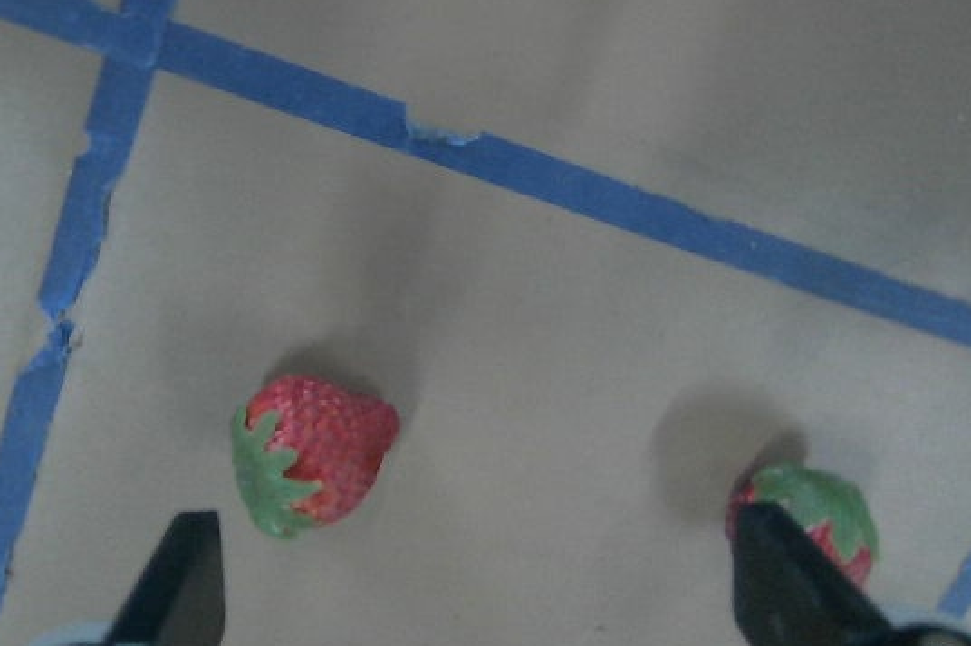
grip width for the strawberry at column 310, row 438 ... 0.03 meters
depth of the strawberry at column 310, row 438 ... 0.17 meters
